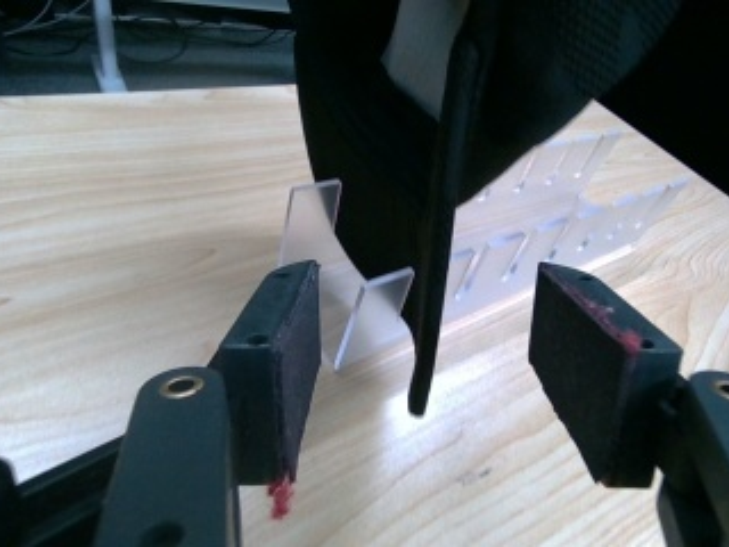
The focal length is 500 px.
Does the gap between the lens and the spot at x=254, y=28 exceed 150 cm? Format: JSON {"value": true}
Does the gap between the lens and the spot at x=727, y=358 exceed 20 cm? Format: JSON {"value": true}
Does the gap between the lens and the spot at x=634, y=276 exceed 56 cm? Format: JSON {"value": false}
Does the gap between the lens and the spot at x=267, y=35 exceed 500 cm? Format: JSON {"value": false}
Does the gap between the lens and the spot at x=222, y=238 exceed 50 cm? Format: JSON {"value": false}
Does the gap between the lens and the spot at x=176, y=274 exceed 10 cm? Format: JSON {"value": true}
